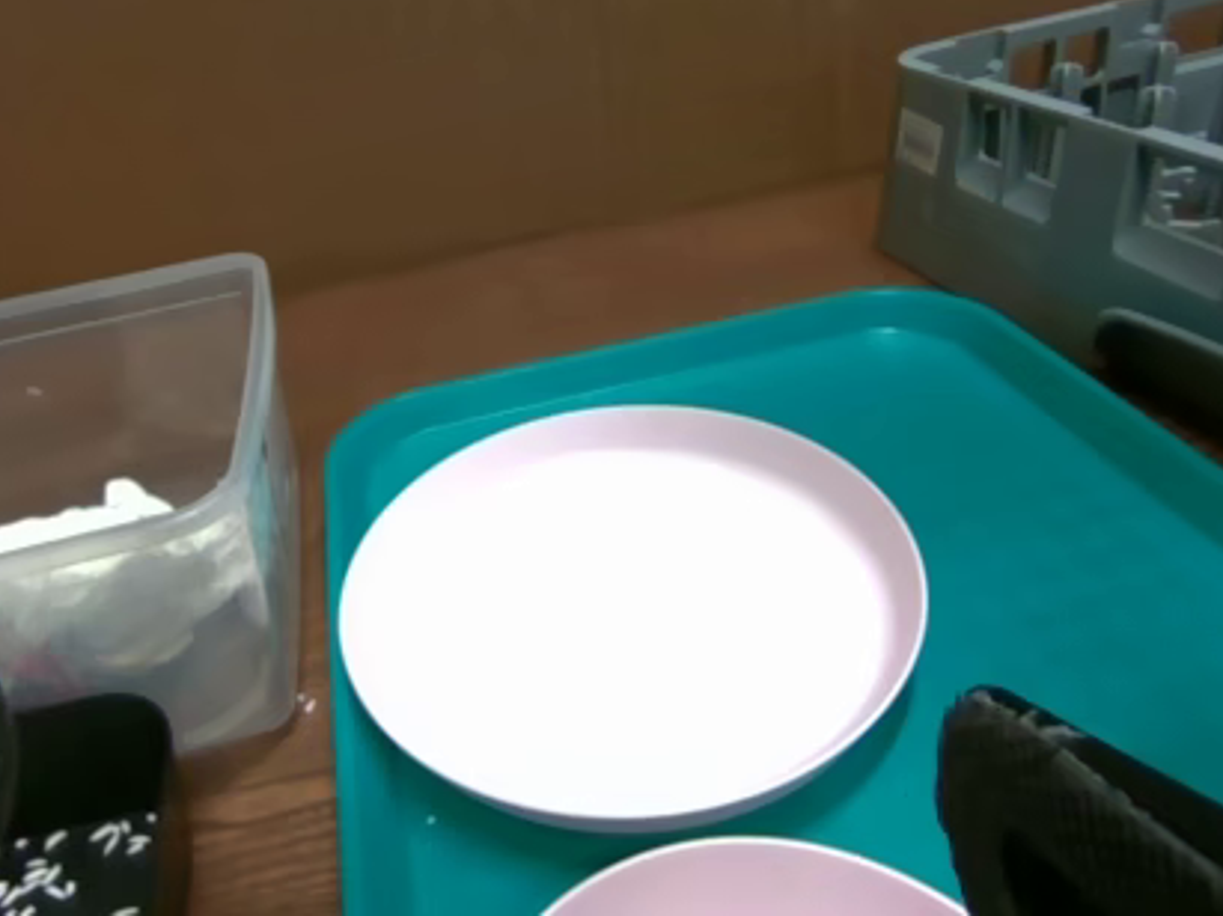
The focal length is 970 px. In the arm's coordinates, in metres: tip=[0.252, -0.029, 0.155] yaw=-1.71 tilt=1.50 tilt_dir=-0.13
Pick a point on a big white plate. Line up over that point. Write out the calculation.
Big white plate: at (635, 593)
Going straight down, the gripper lands: below the image
Offset right in the image ≈ 0.029 m
Offset up in the image ≈ 0.186 m
Image right, in the arm's axes = (cos(yaw), sin(yaw)) = (cos(-1.71), sin(-1.71)) = (-0.139, -0.990)
Image up, in the arm's axes = (-sin(yaw), cos(yaw)) = (0.990, -0.139)
Move = offset right · image right + offset up · image up = 0.029 · (-0.139, -0.990) + 0.186 · (0.990, -0.139) = (0.180, -0.055) m
New position = tip + move = (0.252, -0.029) + (0.180, -0.055) = (0.432, -0.084) m
Distance to move = √(0.180² + (-0.055)²) = 0.188 m
Already lined up (within 0.02 m)? 0.188 ≥ 0.02, so no
